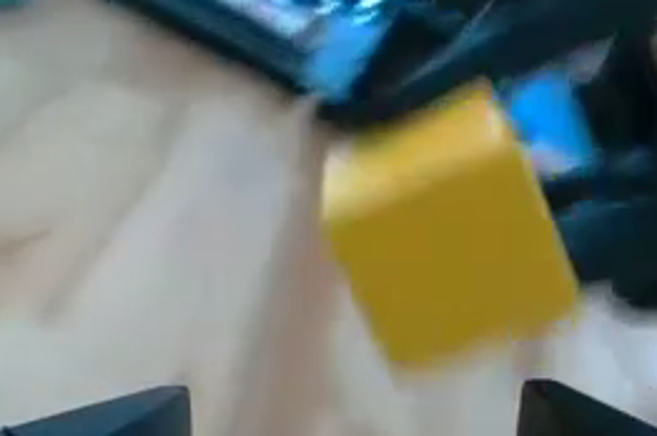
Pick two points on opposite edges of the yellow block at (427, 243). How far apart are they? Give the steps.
Real size: about 3.0 cm
Endpoints: (349, 280), (540, 190)
Size in the image = sqrt((540 - 349)^2 + (280 - 190)^2) = 211 px
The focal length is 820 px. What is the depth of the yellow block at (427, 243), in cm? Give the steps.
Distance = focal length * real size / size in the image = 820 * 3.0 / 211 = 11.7 cm
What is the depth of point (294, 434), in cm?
32.5
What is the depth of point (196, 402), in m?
0.314
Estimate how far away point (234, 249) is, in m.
0.406
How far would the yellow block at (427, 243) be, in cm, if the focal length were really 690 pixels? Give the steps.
Distance = focal length * real size / size in the image = 690 * 3.0 / 211 = 9.8 cm
